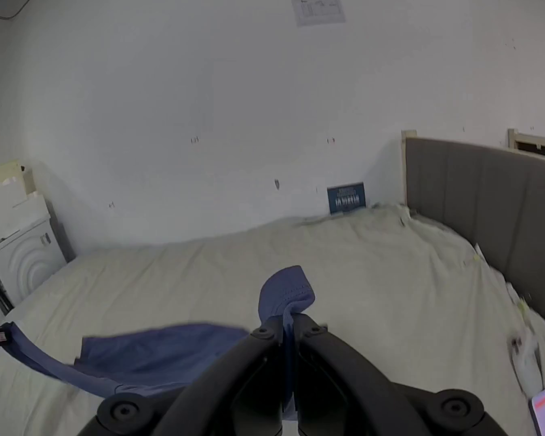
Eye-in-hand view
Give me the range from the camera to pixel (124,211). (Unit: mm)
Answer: ~1155 millimetres.
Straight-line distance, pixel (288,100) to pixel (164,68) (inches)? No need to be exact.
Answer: ~25 inches.
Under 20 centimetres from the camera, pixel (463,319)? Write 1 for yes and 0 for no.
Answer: 0
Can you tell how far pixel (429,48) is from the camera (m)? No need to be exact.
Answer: ~0.74 metres.
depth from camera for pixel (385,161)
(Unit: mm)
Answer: ~967 millimetres.
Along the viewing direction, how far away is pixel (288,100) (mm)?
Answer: ~913 millimetres.
